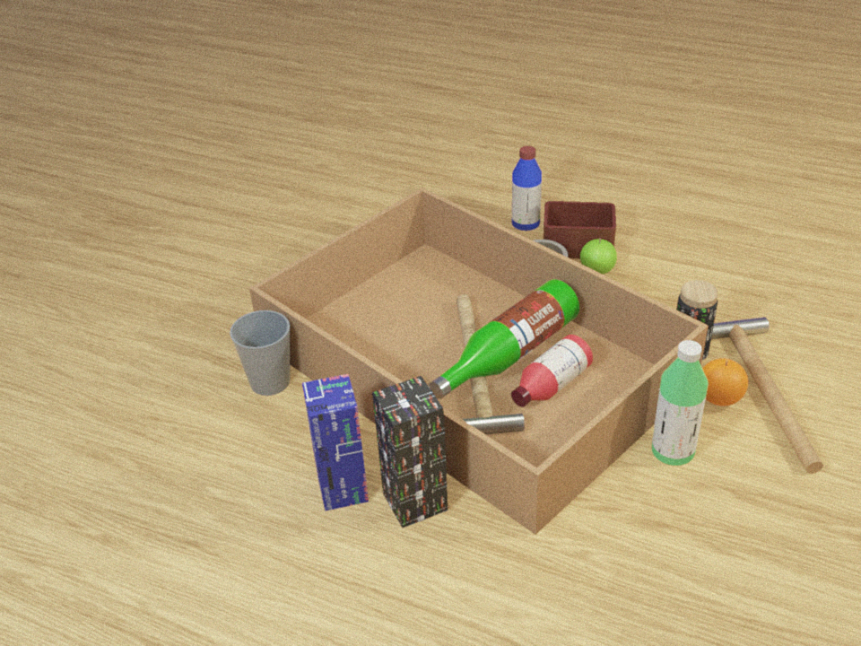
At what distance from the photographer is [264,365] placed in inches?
60.68

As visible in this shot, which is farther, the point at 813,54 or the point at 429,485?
the point at 813,54

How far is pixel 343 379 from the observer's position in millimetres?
1337

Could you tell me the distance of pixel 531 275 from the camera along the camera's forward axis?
1719 mm

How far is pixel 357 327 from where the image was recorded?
171.3 centimetres

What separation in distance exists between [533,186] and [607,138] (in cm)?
40.4

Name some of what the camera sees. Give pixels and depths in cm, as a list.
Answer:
- hammer [481, 385]: 155.2 cm

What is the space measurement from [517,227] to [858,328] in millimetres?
633

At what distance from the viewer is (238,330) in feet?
5.146

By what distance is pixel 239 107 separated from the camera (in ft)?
7.754

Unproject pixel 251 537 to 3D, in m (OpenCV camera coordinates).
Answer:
(-0.246, 0.295, 1.376)

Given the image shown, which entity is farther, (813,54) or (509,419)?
(813,54)

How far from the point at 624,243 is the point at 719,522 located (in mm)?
663

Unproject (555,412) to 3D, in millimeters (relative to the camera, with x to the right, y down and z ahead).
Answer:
(192, 137, 1536)

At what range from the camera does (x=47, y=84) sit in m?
2.498

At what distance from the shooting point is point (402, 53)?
255.7 cm

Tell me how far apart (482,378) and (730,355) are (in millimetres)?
411
